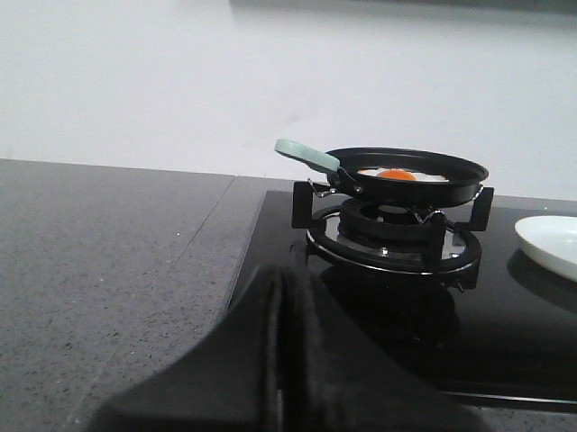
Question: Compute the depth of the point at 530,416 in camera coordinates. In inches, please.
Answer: Looks like 9.7 in.

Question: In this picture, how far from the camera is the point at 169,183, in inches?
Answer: Roughly 26.4 in from the viewpoint.

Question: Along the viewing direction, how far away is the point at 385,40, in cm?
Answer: 66.6 cm.

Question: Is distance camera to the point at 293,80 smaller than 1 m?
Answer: yes

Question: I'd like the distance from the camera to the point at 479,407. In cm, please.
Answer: 25.0 cm or so.

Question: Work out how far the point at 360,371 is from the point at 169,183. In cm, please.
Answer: Looks like 63.5 cm.

